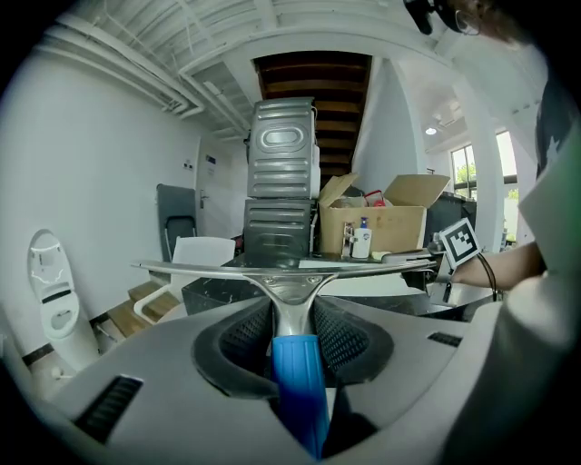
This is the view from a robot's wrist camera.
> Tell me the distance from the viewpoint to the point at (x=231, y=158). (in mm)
Around 3046 mm.
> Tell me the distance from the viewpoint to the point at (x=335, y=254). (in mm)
Around 695 mm.
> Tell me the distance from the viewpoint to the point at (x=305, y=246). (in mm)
Around 1015 mm.
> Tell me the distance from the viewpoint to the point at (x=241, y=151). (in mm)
Around 3043 mm.
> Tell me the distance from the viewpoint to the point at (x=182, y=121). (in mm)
Around 1477 mm.
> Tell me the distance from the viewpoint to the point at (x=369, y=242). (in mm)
Around 637 mm.
